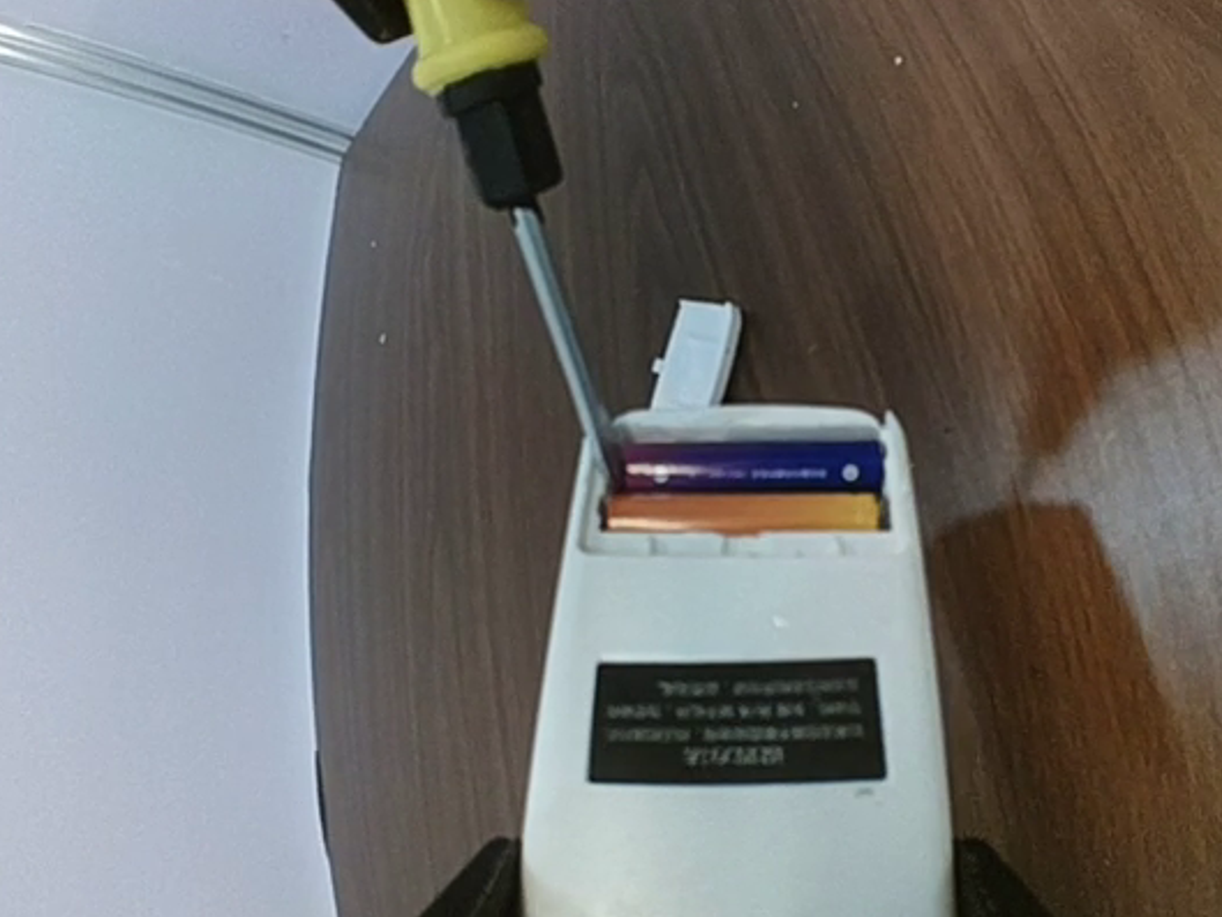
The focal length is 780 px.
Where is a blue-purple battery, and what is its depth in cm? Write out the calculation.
Location: (846, 465)
Edge pixels: (624, 466), (883, 466)
Span in pixels = 883 - 624 = 259 px
Actual span: about 4.2 cm
Distance = focal length * actual span / span in pixels = 780 * 4.2 / 259 = 12.6 cm
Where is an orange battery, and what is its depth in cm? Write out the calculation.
Location: (733, 513)
Edge pixels: (606, 513), (878, 515)
Span in pixels = sqrt((878 - 606)^2 + (515 - 513)^2) = 272 px
Actual span: about 4.2 cm
Distance = focal length * actual span / span in pixels = 780 * 4.2 / 272 = 12.0 cm
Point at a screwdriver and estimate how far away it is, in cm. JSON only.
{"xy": [481, 45], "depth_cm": 8.3}
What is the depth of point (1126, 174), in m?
0.166
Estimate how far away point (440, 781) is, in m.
0.355
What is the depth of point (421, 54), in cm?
8.6
